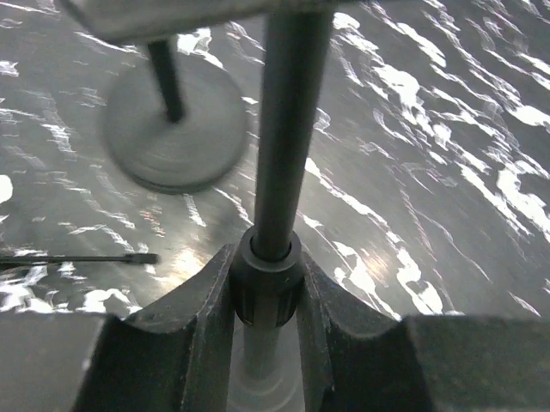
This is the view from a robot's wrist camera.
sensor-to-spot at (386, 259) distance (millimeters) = 274
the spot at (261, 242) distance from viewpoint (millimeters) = 100
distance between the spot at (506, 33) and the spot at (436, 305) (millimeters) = 285
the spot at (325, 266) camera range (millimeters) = 266
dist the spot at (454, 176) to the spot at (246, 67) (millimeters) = 206
